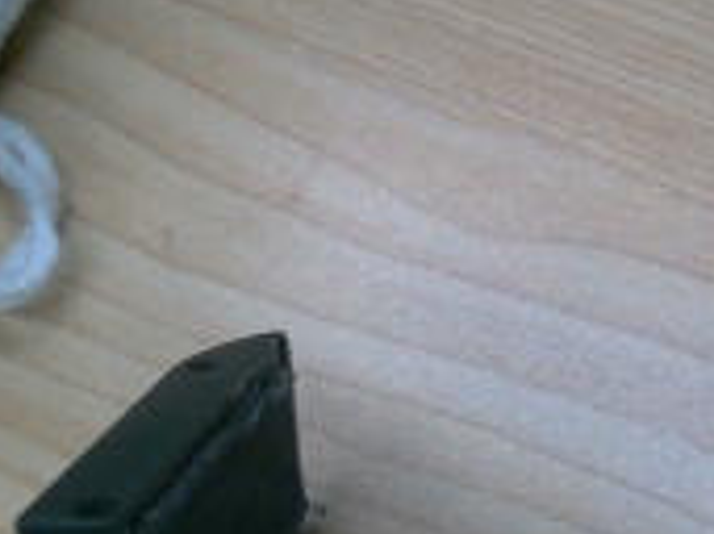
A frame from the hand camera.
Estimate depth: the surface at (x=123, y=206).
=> I'd say 5.3 inches.
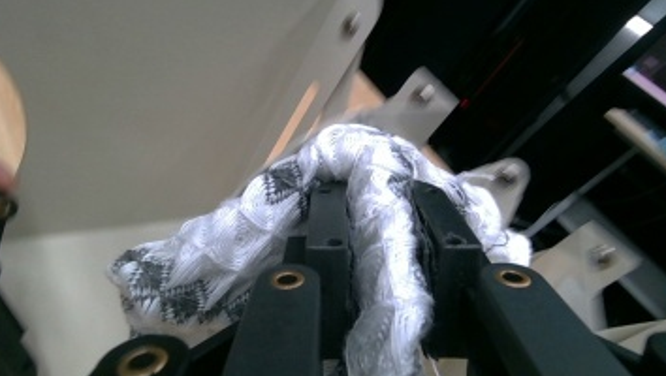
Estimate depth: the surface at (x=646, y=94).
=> I'd say 58.9 inches.
